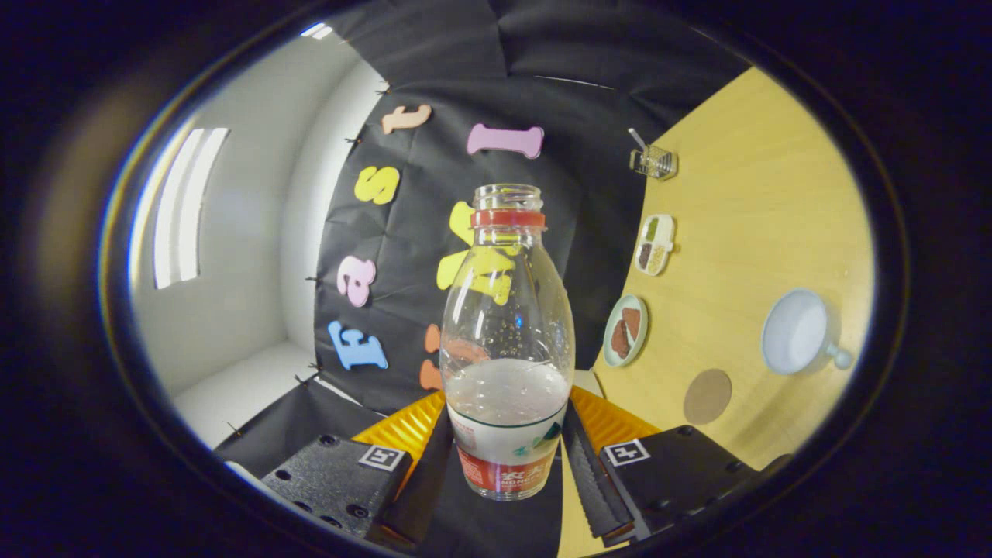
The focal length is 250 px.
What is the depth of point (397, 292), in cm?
96.0
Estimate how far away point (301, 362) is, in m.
1.149
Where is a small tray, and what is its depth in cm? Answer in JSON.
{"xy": [628, 303], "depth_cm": 59.5}
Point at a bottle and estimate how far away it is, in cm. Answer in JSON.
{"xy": [508, 332], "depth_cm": 9.3}
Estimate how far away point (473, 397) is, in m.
0.095
